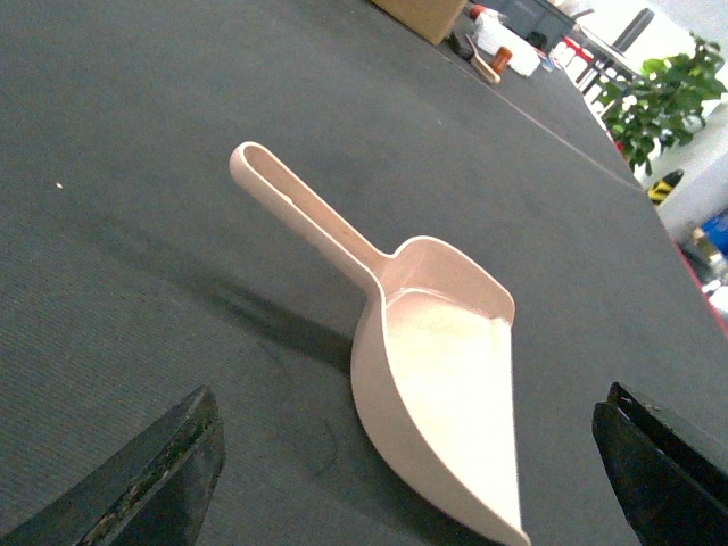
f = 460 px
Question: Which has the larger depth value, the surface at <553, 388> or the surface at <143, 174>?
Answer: the surface at <553, 388>

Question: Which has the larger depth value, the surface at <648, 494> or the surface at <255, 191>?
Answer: the surface at <255, 191>

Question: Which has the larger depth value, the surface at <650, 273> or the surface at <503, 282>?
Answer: the surface at <650, 273>

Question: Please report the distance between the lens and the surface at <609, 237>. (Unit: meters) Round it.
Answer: around 0.86 meters

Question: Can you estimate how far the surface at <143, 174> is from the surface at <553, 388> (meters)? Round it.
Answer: around 0.41 meters

